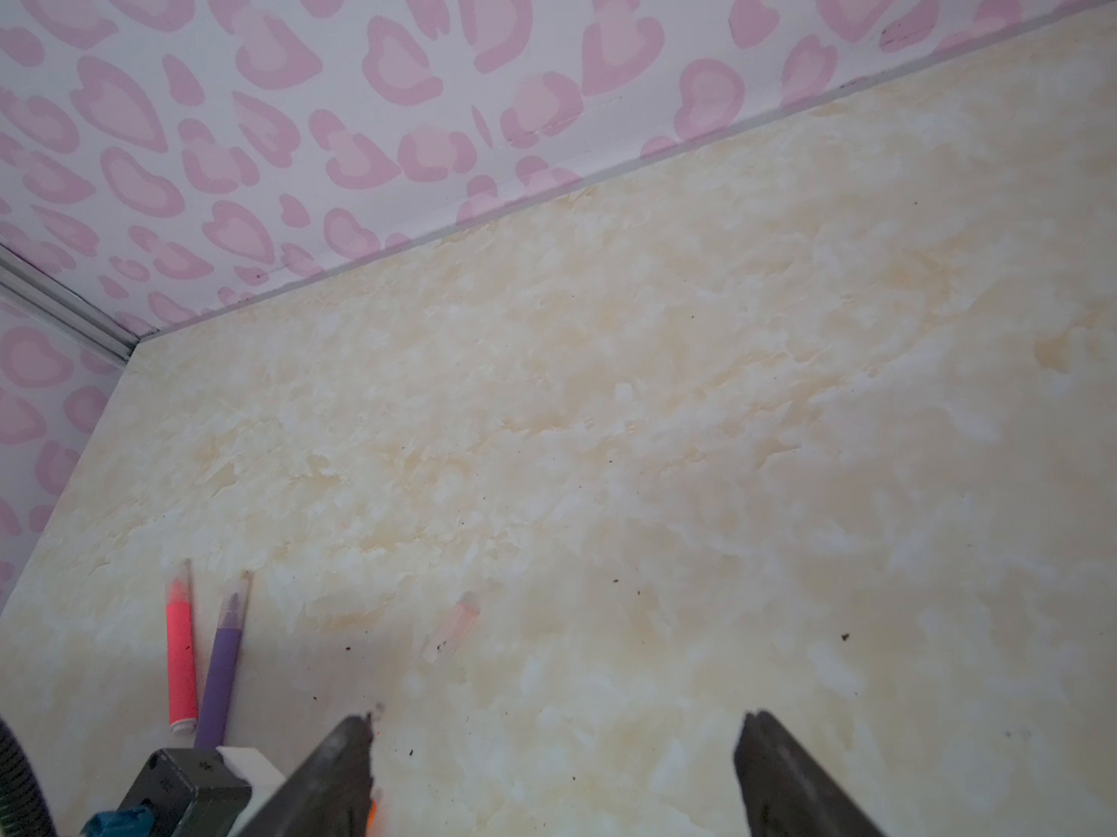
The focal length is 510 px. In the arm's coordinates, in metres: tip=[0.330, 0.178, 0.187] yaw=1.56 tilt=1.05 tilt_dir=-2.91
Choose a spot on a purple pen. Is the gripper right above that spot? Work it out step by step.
Purple pen: at (235, 598)
Going straight down, the gripper lands at: (695, 761)
Error right in the picture ~ -0.327 m
Error up in the picture ~ 0.107 m
Picture right, in the arm's axes = (cos(yaw), sin(yaw)) = (cos(1.56), sin(1.56)) = (0.011, 1.000)
Picture up, in the arm's axes = (-sin(yaw), cos(yaw)) = (-1.000, 0.011)
Move = error right * picture right + error up * picture up = -0.327 * (0.011, 1.000) + 0.107 * (-1.000, 0.011) = (-0.111, -0.326) m
Goal = tip + move = (0.330, 0.178) + (-0.111, -0.326) = (0.219, -0.148) m
Length of the move = sqrt((-0.111)**2 + (-0.326)**2) = 0.344 m
Lined up (within 0.02 m)? 0.344 >= 0.02, so no
